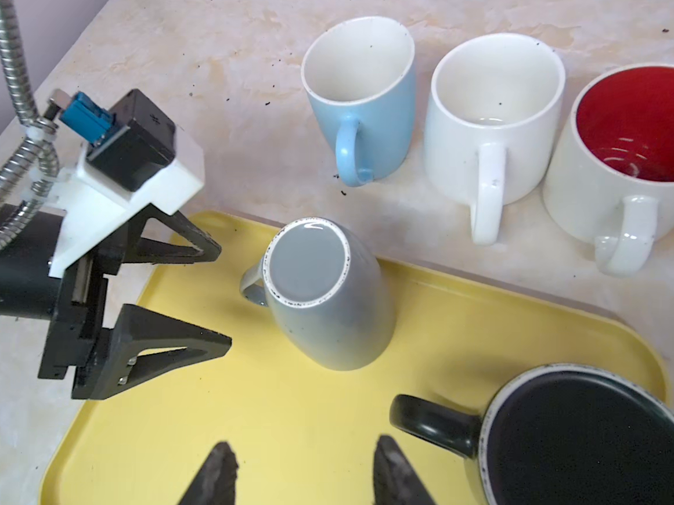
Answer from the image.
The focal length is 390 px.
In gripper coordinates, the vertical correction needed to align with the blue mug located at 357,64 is 66 mm up.
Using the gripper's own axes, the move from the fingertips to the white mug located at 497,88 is 144 mm to the right, 53 mm up and 251 mm forward.
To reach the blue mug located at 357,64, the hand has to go right.
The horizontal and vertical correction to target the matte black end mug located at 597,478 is 115 mm to the right and 58 mm down.
